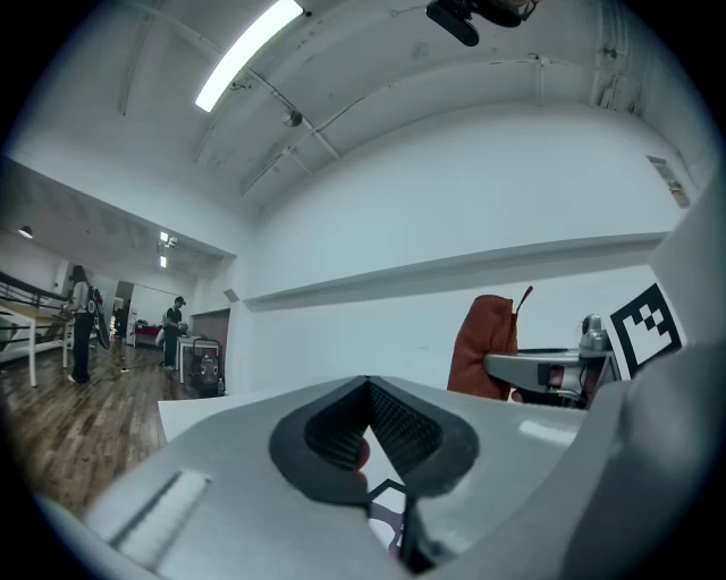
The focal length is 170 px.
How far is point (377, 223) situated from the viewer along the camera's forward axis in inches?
44.68

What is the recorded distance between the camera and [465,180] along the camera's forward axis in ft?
2.87

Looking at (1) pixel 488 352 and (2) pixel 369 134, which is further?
(2) pixel 369 134

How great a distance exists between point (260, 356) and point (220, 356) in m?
1.50

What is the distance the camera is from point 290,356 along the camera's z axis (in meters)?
1.48

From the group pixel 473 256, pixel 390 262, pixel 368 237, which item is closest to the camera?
pixel 473 256

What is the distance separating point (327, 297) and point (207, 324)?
3.95 m

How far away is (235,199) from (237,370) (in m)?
2.37

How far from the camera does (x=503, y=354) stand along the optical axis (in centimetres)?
15.4

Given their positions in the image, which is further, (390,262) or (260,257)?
(260,257)

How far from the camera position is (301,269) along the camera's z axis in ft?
4.71

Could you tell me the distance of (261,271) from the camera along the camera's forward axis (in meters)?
1.82

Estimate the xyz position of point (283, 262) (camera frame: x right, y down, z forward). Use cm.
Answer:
(-82.7, -28.9, 161.7)

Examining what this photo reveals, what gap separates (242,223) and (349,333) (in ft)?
7.40

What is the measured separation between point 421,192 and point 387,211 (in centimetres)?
26.4

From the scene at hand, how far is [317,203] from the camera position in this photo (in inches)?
61.29

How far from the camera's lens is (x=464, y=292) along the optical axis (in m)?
0.90

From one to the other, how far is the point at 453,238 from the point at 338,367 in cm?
115.0

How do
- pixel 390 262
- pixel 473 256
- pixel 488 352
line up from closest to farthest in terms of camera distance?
pixel 488 352, pixel 473 256, pixel 390 262

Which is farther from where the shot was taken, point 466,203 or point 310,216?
point 310,216

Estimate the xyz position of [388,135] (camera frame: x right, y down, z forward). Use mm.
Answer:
(227, -1515, 1316)

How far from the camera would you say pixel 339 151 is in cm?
154.7

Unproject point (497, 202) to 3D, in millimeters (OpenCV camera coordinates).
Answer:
(747, -503, 761)
